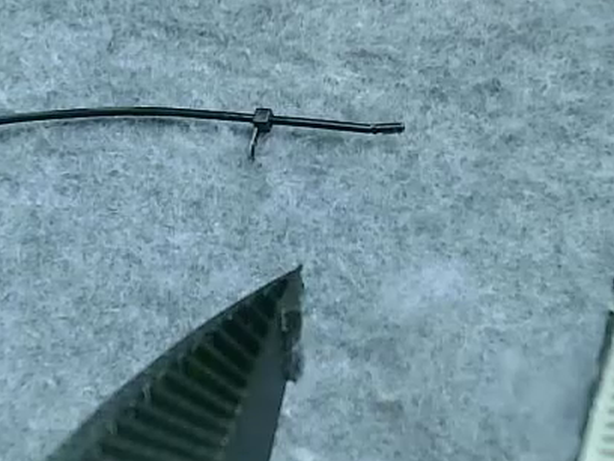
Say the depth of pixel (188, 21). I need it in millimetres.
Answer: 176 millimetres
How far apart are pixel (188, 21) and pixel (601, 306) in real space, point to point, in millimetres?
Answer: 122 millimetres
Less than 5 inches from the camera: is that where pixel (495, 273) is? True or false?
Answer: False
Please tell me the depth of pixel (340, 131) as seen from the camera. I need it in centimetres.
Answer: 16 centimetres
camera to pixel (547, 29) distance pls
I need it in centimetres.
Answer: 16 centimetres
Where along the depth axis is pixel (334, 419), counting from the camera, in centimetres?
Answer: 16 centimetres
